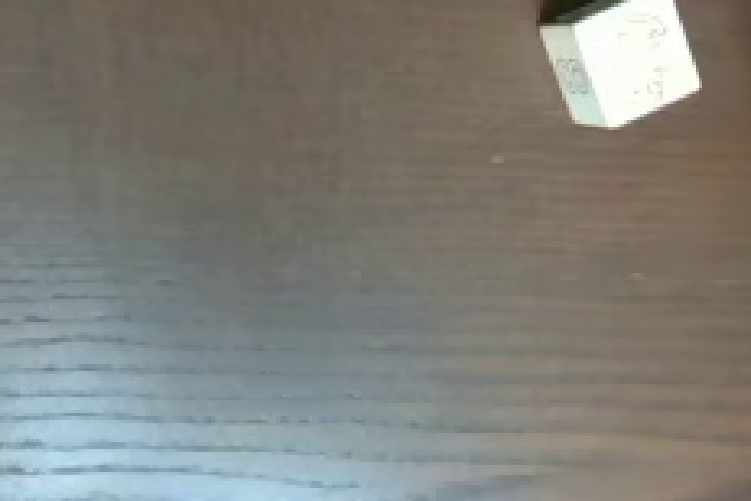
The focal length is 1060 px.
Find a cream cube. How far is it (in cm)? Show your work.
Location: (612, 43)
Edge pixels: (561, 81), (683, 37)
Size in the image = sqrt((683 - 561)**2 + (81 - 37)**2) = 130 px
Actual size ~ 3.5 cm
Distance = focal length * actual size / size in the image = 1060 * 3.5 / 130 = 28.5 cm
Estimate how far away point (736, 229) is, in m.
0.335
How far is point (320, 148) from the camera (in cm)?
29.4
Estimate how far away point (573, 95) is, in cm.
30.3
